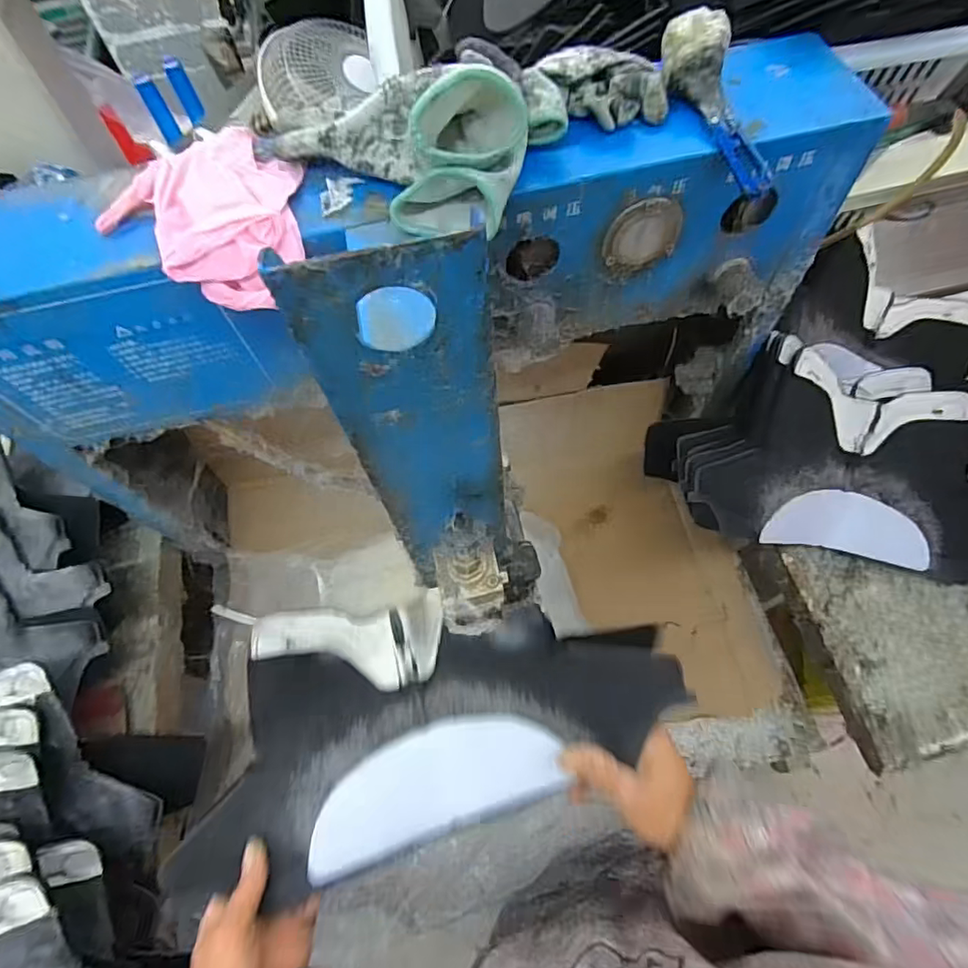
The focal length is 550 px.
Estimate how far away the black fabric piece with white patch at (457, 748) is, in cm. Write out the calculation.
Opposite edges: (164, 878), (681, 665)
Physical span ≈ 42.1 cm
Span in the image = √((681 - 164)² + (878 - 665)²) = 559 px
Depth = focal length × physical span / span in the image = 550 × 42.1 / 559 = 41.4 cm
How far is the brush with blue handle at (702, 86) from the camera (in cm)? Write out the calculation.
Opposite edges: (696, 8), (745, 196)
Physical span ≈ 12.6 cm
Span in the image = √((745 - 696)² + (196 - 8)²) = 194 px
Depth = focal length × physical span / span in the image = 550 × 12.6 / 194 = 35.7 cm
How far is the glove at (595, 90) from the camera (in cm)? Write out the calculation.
Opposite edges: (526, 100), (662, 76)
Physical span ≈ 9.0 cm
Span in the image = √((662 - 526)² + (100 - 76)²) = 138 px
Depth = focal length × physical span / span in the image = 550 × 9.0 / 138 = 35.9 cm
